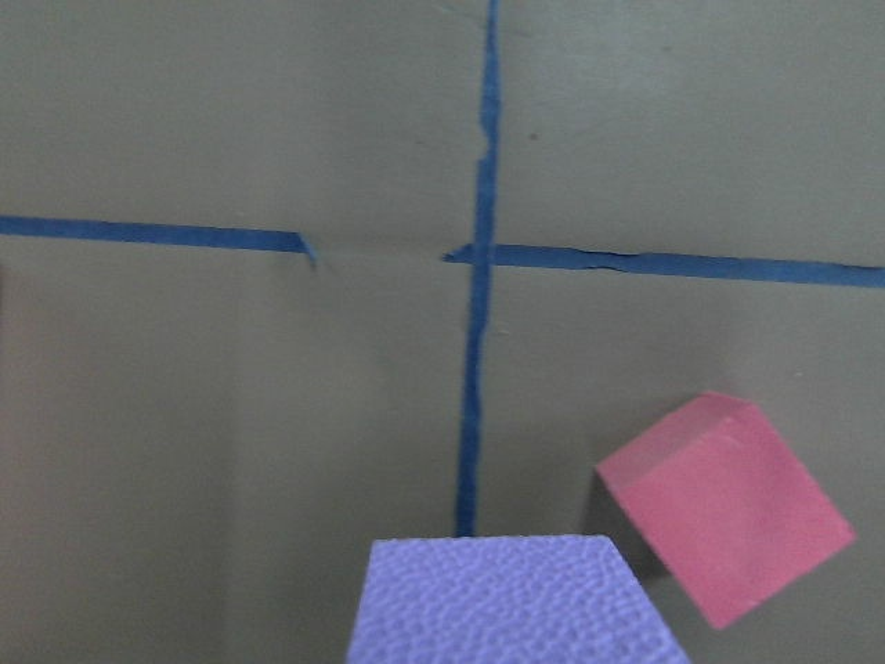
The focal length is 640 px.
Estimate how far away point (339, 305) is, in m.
0.313
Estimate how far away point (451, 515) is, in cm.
30.5
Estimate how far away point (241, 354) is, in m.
0.318
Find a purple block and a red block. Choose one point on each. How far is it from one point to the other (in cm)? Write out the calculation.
Purple block: at (465, 601), depth ≈ 12.7 cm
Red block: at (711, 484), depth ≈ 23.6 cm
Gap in the image plane ≈ 9.5 cm
Depth gap = 23.6 - 12.7 = 10.9 cm
Total distance = √(gap in the image plane² + depth gap²) = √(9.5² + 10.9²) = 14.5 cm
